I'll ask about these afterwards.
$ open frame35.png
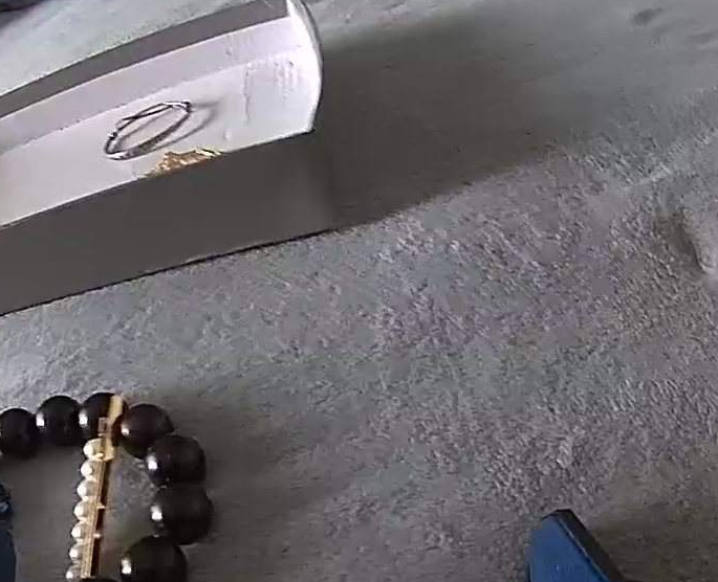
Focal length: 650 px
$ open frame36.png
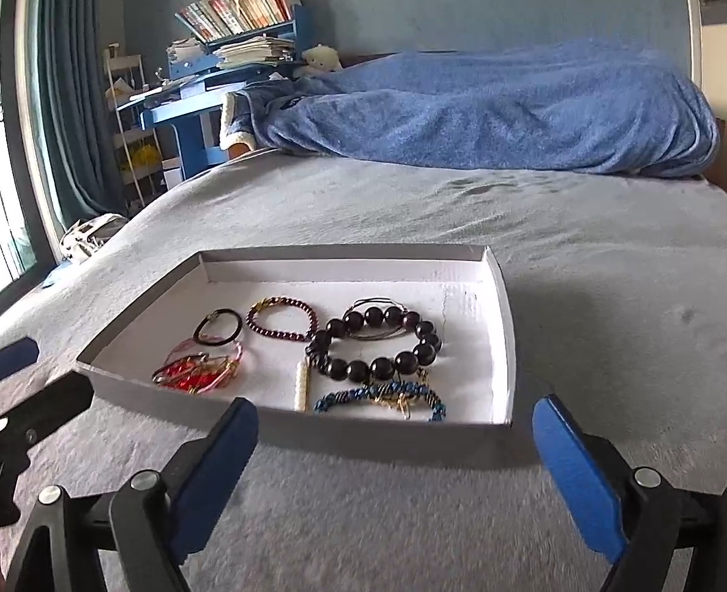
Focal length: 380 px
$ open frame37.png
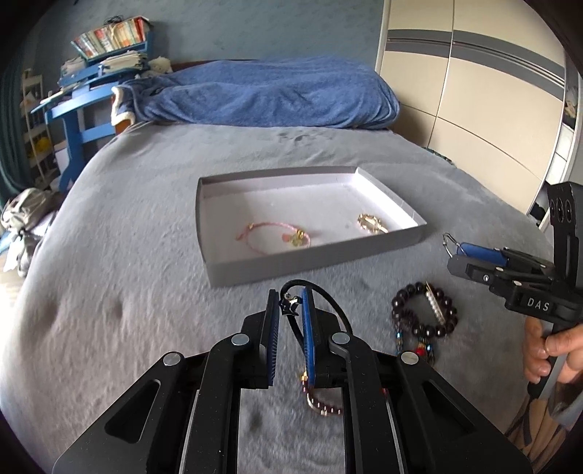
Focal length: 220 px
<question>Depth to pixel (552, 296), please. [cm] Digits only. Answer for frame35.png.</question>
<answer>17</answer>
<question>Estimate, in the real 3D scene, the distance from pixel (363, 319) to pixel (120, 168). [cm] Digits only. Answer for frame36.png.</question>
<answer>220</answer>
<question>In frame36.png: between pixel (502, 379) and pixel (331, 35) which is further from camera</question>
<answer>pixel (331, 35)</answer>
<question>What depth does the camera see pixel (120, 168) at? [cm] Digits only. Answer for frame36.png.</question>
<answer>177</answer>
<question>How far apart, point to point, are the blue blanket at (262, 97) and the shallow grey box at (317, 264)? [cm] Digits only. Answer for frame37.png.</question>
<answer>89</answer>
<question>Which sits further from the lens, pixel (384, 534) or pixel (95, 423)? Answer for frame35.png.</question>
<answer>pixel (95, 423)</answer>
